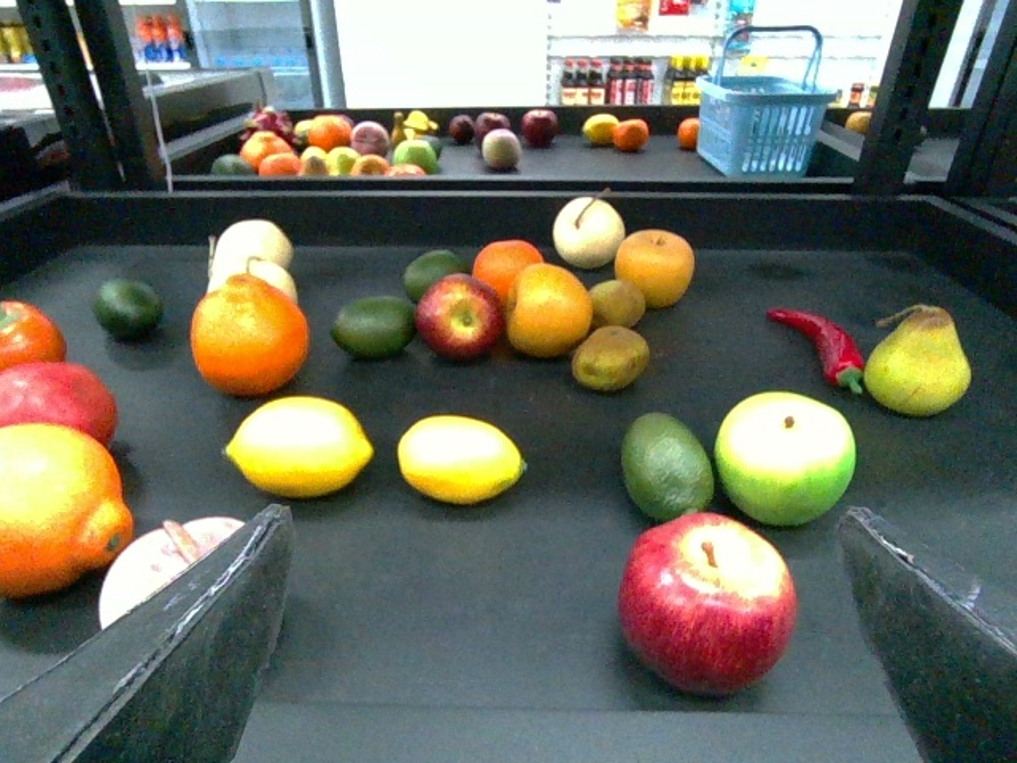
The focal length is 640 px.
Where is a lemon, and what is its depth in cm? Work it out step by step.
Position in the image: (302, 445)
Endpoints: (259, 489), (342, 406)
Size in the image = sqrt((342 - 259)^2 + (489 - 406)^2) = 117 px
True size: about 8.0 cm
Distance from the camera = focal length * true size / size in the image = 640 * 8.0 / 117 = 43.8 cm
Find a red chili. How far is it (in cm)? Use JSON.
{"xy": [842, 358], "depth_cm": 58.1}
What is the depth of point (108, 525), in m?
0.362
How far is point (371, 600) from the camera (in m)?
0.377
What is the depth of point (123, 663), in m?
0.065
